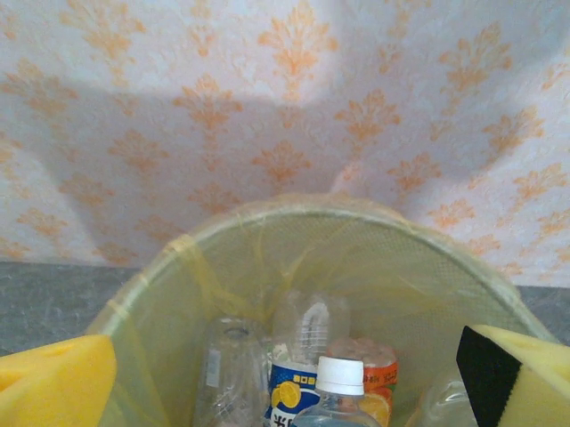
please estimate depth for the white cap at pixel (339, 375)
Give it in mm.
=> around 223 mm
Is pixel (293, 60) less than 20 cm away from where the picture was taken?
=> no
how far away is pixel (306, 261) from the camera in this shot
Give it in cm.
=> around 27.6 cm
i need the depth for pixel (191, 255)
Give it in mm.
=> around 216 mm
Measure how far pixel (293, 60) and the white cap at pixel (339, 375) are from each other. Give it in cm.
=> around 23.2 cm
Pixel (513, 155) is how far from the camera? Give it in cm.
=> around 35.0 cm
